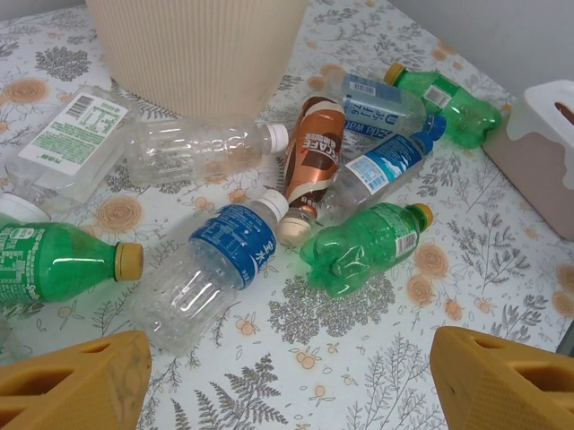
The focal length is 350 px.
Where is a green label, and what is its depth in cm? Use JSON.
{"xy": [21, 242], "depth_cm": 24.7}
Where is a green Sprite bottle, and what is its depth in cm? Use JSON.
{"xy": [471, 116], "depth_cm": 45.3}
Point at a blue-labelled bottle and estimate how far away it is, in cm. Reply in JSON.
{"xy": [381, 109], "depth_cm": 41.9}
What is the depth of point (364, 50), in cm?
56.4
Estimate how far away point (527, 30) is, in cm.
63.8
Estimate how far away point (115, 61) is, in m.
0.384
